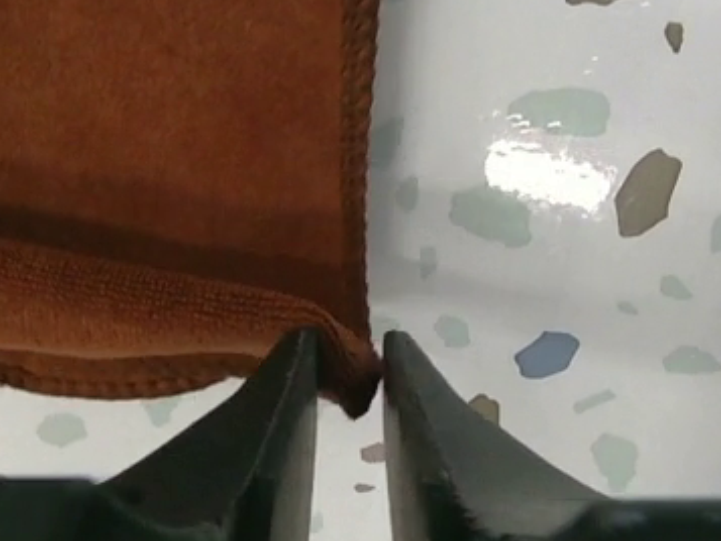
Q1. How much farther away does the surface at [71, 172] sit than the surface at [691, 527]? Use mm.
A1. 137 mm

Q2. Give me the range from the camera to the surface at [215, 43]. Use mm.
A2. 155 mm

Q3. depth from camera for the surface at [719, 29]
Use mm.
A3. 158 mm

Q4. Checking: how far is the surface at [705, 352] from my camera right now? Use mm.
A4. 192 mm

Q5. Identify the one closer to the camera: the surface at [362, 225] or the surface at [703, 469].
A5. the surface at [362, 225]

